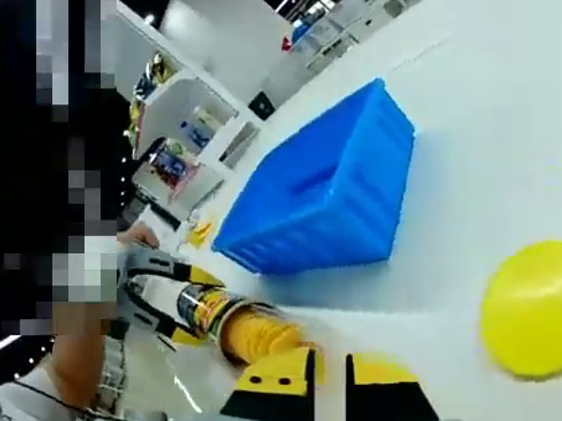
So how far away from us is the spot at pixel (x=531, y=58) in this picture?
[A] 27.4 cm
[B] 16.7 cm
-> [B]
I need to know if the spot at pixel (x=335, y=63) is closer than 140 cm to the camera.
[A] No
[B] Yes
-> [B]
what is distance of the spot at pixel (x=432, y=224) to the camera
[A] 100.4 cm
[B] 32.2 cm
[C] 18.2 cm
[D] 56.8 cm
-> [C]
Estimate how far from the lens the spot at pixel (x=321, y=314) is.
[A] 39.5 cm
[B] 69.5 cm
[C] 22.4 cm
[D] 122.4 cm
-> [C]
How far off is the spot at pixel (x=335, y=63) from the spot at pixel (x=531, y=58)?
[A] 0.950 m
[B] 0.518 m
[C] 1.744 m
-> [A]
